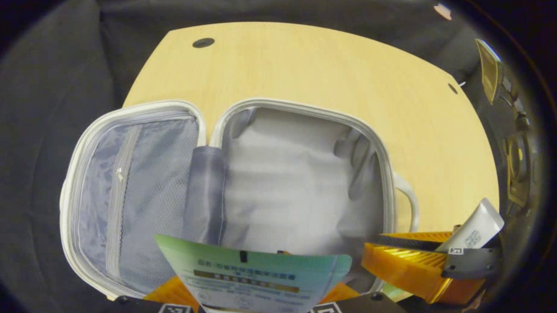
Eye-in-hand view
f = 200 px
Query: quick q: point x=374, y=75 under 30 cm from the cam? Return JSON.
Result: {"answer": false}
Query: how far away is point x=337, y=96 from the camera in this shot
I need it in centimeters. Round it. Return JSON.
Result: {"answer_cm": 39}
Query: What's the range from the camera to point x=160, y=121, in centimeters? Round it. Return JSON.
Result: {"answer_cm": 24}
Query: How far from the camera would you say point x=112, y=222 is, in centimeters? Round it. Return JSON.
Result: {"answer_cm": 17}
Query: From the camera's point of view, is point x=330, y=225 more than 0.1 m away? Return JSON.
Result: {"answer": true}
